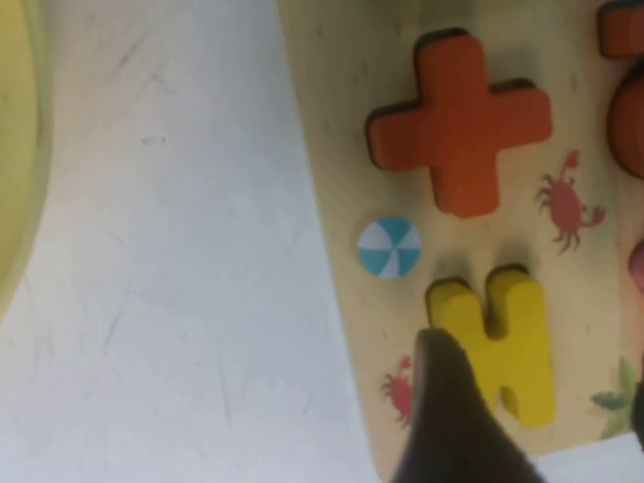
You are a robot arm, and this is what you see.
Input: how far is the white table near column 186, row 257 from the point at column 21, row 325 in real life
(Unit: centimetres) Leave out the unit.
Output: 3.6
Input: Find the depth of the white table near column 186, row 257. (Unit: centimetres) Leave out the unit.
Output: 13.5
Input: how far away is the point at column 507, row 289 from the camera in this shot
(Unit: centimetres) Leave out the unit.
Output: 13.6
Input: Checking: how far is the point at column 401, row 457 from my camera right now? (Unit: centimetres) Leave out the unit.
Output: 14.8
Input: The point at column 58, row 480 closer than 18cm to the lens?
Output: yes
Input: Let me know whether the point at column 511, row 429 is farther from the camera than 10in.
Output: no
